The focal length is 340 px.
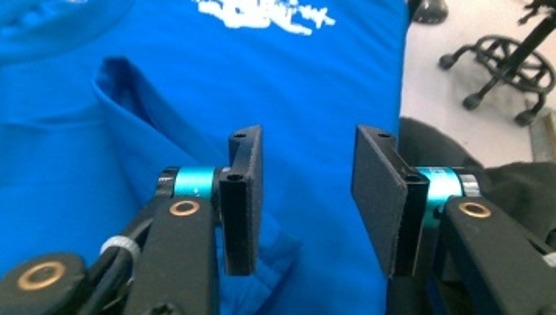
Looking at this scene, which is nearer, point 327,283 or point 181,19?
point 327,283

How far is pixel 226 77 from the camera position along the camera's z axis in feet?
0.608

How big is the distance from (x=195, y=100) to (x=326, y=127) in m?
0.069

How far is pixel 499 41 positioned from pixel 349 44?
1.529 meters

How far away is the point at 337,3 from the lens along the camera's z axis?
0.254 metres

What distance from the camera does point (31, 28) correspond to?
0.172 meters

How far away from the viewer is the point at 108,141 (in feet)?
0.479

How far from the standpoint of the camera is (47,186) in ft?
0.426

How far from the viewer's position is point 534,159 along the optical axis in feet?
3.944

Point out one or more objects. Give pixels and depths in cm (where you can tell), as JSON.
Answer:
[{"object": "folded sleeve", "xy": [151, 120]}, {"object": "shirt", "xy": [299, 64], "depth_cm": 20.5}]

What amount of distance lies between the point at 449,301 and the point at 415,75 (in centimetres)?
141.6

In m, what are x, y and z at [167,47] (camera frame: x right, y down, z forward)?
(-0.062, -0.062, 0.189)

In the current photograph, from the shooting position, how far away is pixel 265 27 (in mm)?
219

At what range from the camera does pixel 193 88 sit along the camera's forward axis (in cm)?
17.6

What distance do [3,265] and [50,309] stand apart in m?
0.085

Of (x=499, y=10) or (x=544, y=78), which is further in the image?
(x=499, y=10)

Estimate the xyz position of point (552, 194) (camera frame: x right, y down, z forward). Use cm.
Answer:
(24.6, 3.3, 30.1)

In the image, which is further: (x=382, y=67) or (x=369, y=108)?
(x=382, y=67)
